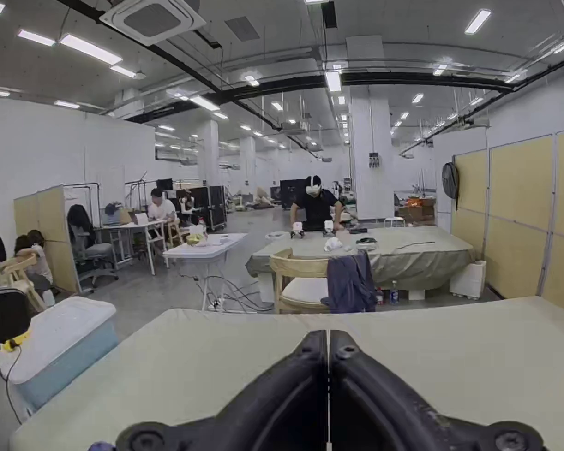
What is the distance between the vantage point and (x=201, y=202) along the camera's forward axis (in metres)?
6.94

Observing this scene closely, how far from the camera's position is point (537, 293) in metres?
1.15

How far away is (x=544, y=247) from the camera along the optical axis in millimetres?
1123

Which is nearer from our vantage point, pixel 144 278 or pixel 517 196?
pixel 517 196

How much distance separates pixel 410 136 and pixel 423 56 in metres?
2.75

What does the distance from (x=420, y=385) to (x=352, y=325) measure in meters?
0.43

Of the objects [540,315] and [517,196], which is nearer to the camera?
[540,315]

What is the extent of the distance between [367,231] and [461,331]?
7.173 ft

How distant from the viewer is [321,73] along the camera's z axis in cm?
600.4

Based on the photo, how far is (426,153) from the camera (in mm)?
7233

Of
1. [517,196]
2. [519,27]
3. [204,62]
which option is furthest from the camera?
[204,62]

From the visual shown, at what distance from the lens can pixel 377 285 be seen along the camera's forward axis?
208.5cm

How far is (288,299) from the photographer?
1.51 metres

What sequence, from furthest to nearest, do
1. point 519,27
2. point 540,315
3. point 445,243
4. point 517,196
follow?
point 519,27
point 445,243
point 517,196
point 540,315

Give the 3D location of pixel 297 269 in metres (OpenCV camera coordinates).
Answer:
(0.077, 0.223, 1.314)

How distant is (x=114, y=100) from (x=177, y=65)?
5.11m

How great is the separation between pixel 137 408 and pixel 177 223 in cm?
397.4

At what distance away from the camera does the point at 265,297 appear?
97.45 inches

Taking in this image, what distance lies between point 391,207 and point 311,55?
4.43 meters

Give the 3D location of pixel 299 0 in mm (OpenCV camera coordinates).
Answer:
(124, -4832, 4270)

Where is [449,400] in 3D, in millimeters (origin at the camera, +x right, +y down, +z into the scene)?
(434, 496, 513)

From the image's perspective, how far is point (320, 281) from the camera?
168.8 cm

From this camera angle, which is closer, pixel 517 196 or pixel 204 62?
pixel 517 196
